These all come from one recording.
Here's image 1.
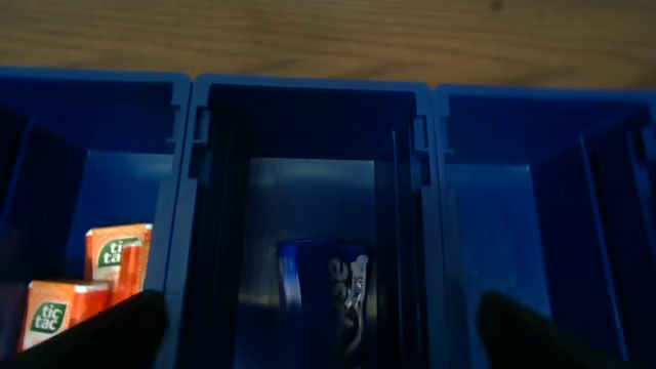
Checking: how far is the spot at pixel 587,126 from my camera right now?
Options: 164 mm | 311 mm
164 mm
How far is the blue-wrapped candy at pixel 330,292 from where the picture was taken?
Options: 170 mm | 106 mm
170 mm
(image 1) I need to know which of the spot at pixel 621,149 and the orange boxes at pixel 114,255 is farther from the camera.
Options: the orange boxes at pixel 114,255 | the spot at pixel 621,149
the orange boxes at pixel 114,255
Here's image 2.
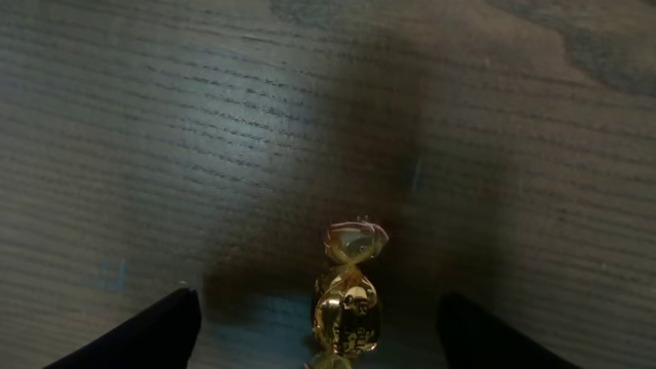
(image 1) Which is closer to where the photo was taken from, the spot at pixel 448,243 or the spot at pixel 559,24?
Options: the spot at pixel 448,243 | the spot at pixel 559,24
the spot at pixel 448,243
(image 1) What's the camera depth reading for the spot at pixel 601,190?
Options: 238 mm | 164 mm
164 mm
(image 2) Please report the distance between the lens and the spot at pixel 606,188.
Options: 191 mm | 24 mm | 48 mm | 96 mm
96 mm
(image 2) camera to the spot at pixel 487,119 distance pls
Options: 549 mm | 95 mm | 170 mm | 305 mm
95 mm
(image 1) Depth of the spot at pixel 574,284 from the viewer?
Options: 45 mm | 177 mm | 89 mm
177 mm
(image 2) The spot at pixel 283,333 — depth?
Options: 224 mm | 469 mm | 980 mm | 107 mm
107 mm
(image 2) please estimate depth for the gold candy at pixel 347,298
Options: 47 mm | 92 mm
92 mm
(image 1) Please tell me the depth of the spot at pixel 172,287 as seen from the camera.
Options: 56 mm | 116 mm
116 mm
